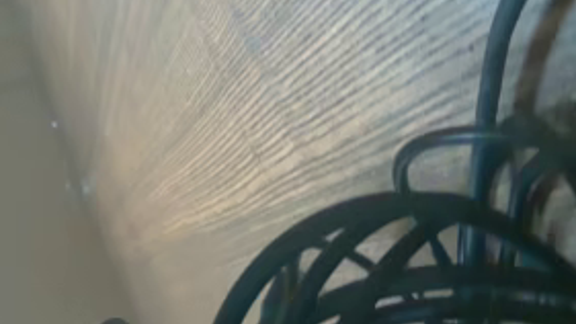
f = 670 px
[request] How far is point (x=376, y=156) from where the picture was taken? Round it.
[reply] About 19 cm
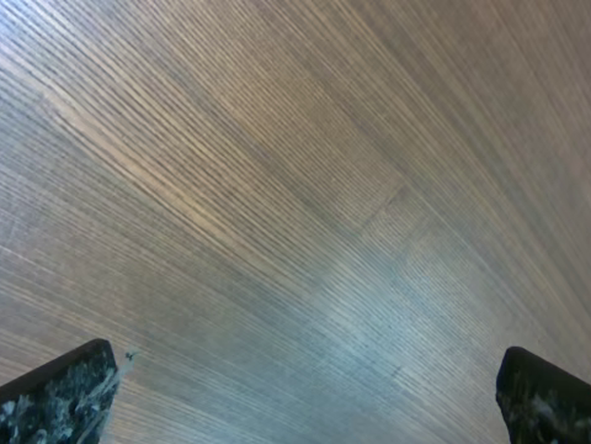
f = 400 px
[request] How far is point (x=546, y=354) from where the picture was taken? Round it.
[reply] About 34 cm
